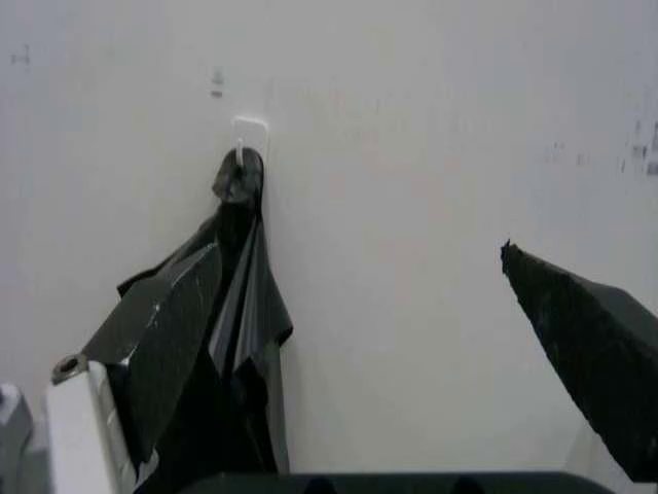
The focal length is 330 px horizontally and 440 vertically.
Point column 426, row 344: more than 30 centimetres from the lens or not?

Yep

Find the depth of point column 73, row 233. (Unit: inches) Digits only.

19

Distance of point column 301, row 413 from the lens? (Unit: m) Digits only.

0.47

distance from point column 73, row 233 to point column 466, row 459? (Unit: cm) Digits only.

60

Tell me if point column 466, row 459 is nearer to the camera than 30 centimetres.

Nope

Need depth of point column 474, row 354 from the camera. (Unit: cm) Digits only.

44

